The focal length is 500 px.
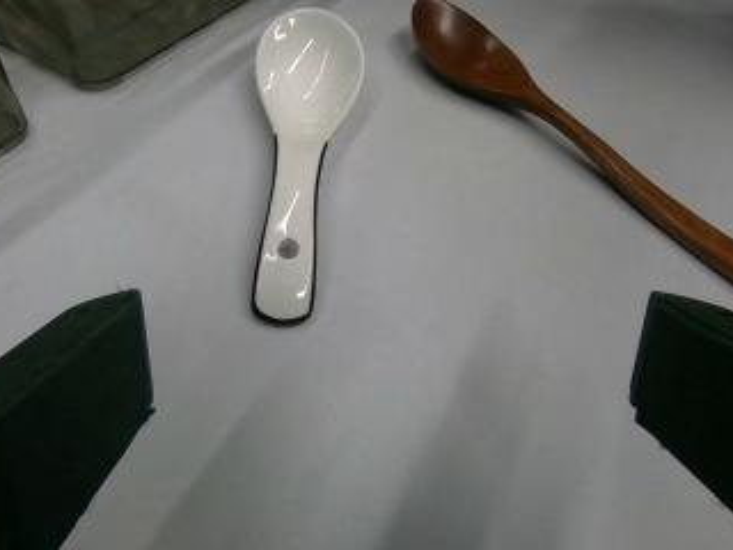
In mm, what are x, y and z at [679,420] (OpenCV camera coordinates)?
(47, 22, 77)

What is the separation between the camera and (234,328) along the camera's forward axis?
0.136 m

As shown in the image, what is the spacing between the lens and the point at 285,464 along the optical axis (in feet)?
0.386

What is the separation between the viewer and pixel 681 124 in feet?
0.773

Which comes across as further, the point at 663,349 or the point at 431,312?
the point at 431,312

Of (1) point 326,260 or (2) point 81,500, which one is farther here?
(1) point 326,260

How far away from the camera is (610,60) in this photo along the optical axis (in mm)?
263

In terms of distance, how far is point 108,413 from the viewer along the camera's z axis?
7.3 cm

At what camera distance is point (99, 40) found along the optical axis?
0.174 metres

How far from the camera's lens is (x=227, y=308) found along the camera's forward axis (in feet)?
0.458

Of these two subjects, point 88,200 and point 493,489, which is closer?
point 493,489

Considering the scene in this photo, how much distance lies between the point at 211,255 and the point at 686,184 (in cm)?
19.1

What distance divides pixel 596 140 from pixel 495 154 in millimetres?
39

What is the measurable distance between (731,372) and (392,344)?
3.34 inches

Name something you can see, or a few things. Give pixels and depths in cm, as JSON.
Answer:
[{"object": "white ceramic spoon", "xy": [303, 161], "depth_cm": 16.1}, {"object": "brown wooden spoon", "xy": [596, 150], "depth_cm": 19.7}]

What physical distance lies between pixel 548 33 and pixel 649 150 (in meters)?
0.096

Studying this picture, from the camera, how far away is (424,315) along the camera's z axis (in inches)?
5.90

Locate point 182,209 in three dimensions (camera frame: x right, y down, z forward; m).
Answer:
(-0.060, -0.021, 0.158)
